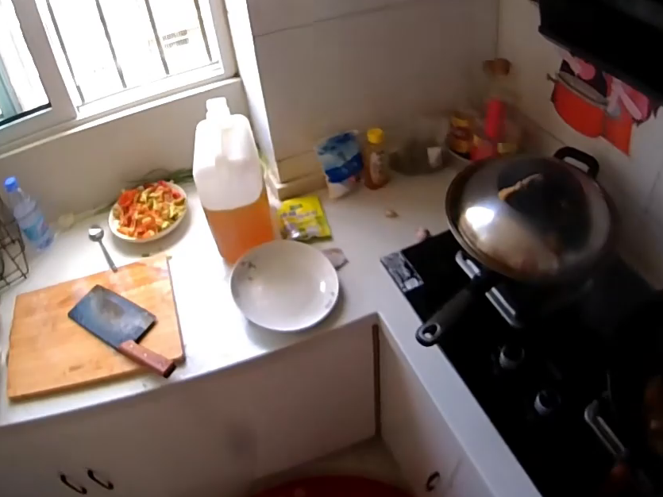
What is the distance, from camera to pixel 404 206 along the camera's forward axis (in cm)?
107.4

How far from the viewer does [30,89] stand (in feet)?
3.316

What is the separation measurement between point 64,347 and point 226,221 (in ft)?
1.404

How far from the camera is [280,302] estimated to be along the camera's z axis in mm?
888

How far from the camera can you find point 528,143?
1124 millimetres

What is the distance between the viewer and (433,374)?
31.90 inches

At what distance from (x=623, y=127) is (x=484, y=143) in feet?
1.079

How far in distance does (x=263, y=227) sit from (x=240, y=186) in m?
0.154

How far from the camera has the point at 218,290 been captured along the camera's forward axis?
0.956 meters

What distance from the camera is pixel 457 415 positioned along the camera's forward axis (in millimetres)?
757

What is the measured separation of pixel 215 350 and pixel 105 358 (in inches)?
8.72

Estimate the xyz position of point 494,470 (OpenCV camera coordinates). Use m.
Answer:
(0.247, 0.349, 0.667)

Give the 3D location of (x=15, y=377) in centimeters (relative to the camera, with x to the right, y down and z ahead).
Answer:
(-62.0, 28.7, 80.7)

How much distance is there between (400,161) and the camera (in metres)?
1.126

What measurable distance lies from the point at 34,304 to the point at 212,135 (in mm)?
571

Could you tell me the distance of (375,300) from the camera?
0.912m

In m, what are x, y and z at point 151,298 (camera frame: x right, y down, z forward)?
(-0.359, 0.110, 0.940)
